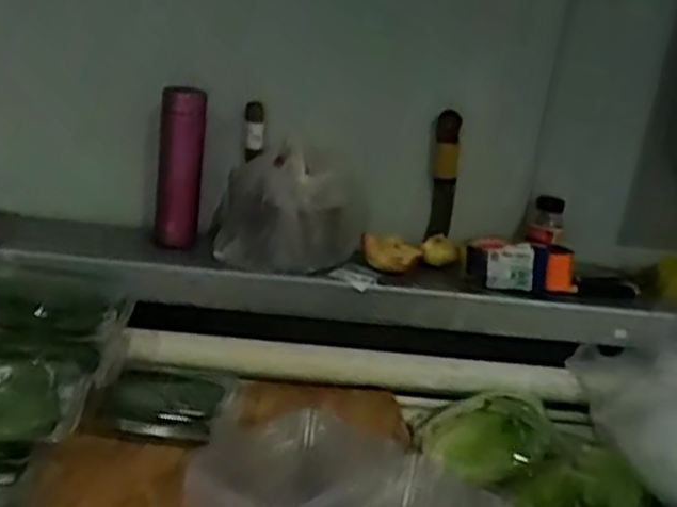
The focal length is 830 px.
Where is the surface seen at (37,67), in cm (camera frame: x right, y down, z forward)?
(-43.6, -27.0, 118.2)

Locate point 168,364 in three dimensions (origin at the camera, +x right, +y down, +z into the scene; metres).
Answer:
(-0.233, 0.153, 1.129)

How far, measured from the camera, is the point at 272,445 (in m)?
1.046

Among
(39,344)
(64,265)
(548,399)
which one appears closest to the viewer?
(39,344)

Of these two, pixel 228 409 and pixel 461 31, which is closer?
pixel 461 31

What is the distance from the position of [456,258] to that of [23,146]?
0.691 meters

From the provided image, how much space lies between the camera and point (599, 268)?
1.381m

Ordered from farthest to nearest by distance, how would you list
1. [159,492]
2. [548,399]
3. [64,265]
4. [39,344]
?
1. [548,399]
2. [64,265]
3. [39,344]
4. [159,492]

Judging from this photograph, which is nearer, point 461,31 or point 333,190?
point 461,31

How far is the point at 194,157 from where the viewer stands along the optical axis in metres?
1.187

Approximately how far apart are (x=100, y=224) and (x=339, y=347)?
418mm

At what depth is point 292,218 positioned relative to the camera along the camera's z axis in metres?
1.146

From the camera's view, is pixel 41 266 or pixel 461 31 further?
pixel 41 266

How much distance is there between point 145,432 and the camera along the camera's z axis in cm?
102.6

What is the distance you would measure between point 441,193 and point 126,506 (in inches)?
28.97

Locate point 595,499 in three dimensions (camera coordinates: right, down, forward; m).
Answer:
(0.309, 0.296, 1.005)

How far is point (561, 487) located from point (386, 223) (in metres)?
0.589

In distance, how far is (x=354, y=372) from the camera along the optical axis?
121.9 centimetres

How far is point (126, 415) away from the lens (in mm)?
1077

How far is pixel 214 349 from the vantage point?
1.156 metres

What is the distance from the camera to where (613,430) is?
3.657 feet

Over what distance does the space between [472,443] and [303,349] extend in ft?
0.957

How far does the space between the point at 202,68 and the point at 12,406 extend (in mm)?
543
